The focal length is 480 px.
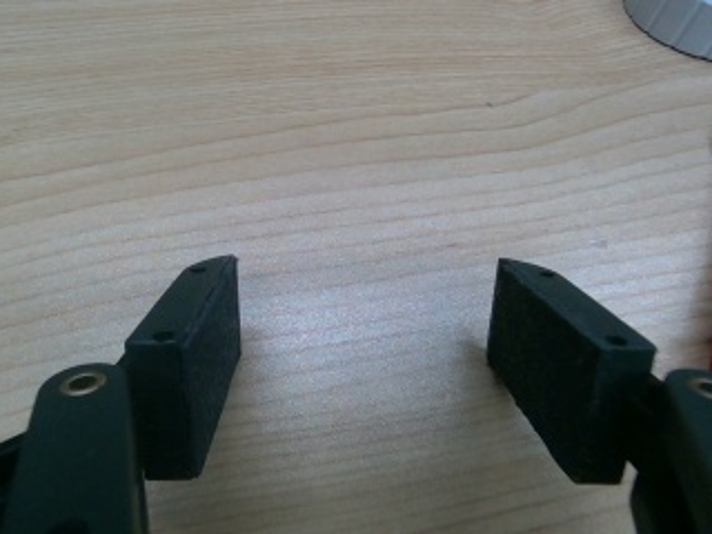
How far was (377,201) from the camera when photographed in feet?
0.432

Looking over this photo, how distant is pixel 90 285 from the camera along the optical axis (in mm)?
112

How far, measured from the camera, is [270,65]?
0.156 meters

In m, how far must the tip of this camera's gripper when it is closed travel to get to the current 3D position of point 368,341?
0.010

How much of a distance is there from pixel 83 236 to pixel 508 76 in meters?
0.137

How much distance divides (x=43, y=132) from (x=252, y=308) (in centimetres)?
8.7

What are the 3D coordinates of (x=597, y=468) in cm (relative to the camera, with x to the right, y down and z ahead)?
(3.4, 2.9, 7.1)

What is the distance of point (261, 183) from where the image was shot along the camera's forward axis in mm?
132

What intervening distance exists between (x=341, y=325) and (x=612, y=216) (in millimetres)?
80

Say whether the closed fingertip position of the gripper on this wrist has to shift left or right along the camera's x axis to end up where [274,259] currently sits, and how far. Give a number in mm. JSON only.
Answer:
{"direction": "left", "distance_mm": 22}

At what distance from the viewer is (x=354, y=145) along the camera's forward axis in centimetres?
14.1

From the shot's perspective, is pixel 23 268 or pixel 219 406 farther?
pixel 23 268

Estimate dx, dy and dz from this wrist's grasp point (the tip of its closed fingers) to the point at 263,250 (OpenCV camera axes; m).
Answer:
(-0.025, -0.012, 0.007)

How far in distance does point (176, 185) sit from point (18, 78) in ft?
0.235

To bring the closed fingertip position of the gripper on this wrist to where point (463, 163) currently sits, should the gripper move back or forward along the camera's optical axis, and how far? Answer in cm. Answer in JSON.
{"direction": "forward", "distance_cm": 2.6}

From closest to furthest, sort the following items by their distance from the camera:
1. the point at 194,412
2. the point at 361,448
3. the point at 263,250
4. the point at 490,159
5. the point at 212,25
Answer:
1. the point at 194,412
2. the point at 361,448
3. the point at 263,250
4. the point at 490,159
5. the point at 212,25

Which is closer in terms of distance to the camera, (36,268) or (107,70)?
(36,268)

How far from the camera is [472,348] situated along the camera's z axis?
0.367ft

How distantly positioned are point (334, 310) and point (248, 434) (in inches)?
1.34

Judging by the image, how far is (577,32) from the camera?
17.5 cm

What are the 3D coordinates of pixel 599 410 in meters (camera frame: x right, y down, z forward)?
(0.033, 0.020, 0.069)

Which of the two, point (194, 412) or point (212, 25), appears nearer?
point (194, 412)

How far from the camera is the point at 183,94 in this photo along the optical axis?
5.80 inches

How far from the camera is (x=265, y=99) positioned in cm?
14.8

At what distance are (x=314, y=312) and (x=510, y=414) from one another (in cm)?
4.8

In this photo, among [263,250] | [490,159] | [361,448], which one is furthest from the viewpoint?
[490,159]

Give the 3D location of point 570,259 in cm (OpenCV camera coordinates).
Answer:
(5.4, -0.2, 12.6)
